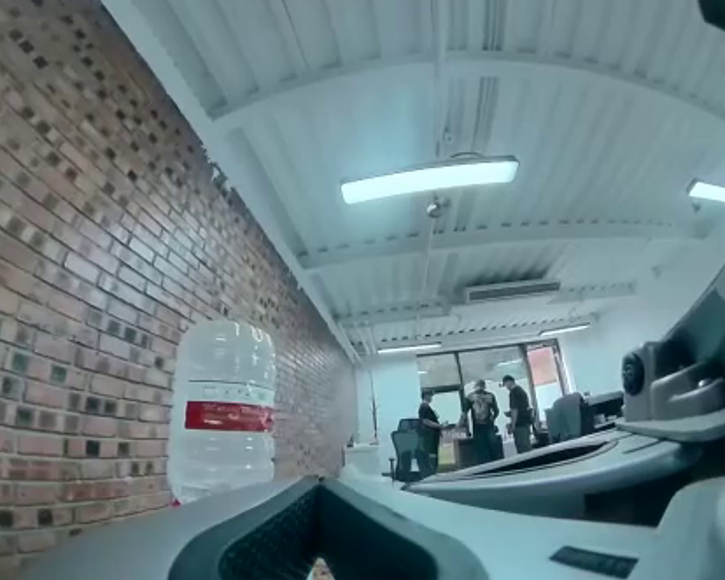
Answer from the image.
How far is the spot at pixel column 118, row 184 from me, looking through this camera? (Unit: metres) 0.653 m
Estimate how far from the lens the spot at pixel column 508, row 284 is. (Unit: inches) 135.5 in
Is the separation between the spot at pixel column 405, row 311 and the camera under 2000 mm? No
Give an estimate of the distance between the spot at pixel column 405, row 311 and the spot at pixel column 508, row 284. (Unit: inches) 58.8 in
